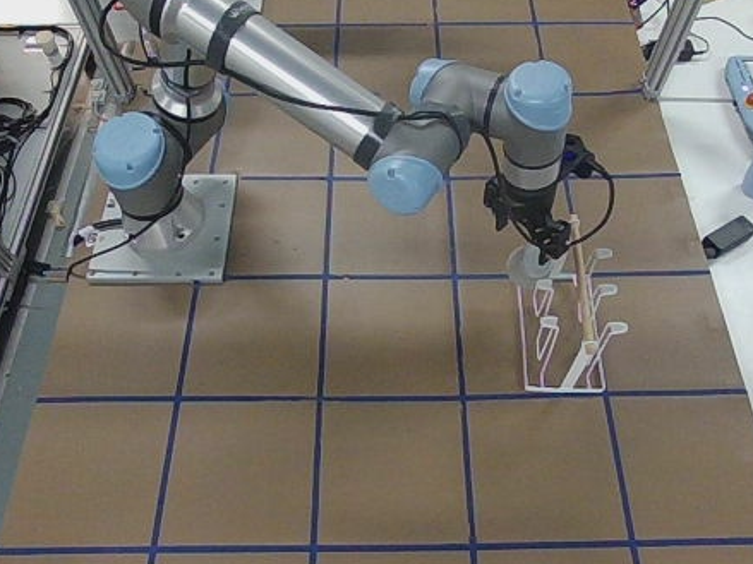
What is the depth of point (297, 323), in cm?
113.0
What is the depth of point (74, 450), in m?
1.02
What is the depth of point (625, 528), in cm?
95.3
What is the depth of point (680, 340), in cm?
110.7
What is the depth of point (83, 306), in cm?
114.7
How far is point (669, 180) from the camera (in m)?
1.28
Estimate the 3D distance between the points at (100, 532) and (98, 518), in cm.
2.2
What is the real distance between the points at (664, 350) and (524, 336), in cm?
24.1
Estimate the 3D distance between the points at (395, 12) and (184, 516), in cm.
124.4
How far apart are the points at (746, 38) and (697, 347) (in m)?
1.00
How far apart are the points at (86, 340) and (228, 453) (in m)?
0.34
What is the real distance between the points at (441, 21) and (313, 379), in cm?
96.7
